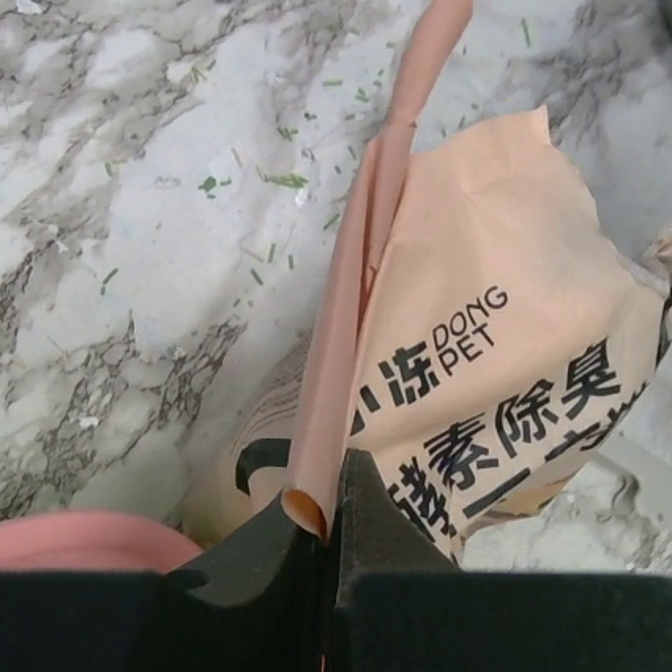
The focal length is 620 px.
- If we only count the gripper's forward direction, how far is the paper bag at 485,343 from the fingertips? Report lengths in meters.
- Approximately 0.035 meters.
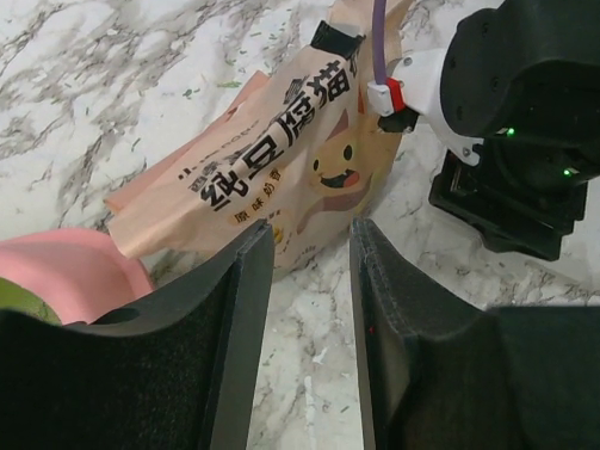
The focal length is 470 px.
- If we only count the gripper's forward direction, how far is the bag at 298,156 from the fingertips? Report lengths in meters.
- Approximately 0.120 meters.
